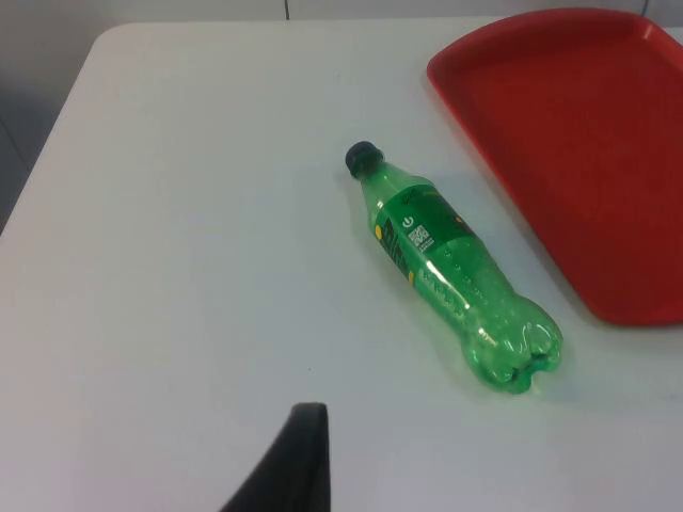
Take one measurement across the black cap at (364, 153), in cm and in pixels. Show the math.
Real size ≈ 2.8 cm
Edge pixels: (347, 167), (374, 146)
Apparent size = √((374 − 347)² + (167 − 146)²) = 34 px
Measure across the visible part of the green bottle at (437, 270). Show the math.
Real size ≈ 5.5 cm
Edge pixels: (416, 290), (476, 237)
Apparent size = √((476 − 416)² + (290 − 237)²) = 80 px
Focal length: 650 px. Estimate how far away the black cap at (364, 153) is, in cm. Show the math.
Distance from the camera = focal length × real size / apparent size = 650 × 2.8 / 34 = 53.5 cm
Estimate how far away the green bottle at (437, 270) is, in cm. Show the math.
Distance from the camera = focal length × real size / apparent size = 650 × 5.5 / 80 = 44.7 cm
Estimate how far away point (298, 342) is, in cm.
46.2
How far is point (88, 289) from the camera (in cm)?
49.9
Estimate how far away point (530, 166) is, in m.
0.571
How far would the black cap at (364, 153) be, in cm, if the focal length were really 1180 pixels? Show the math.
Distance from the camera = focal length × real size / apparent size = 1180 × 2.8 / 34 = 97.2 cm
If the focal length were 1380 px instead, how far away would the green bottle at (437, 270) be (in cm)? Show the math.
Distance from the camera = focal length × real size / apparent size = 1380 × 5.5 / 80 = 94.9 cm
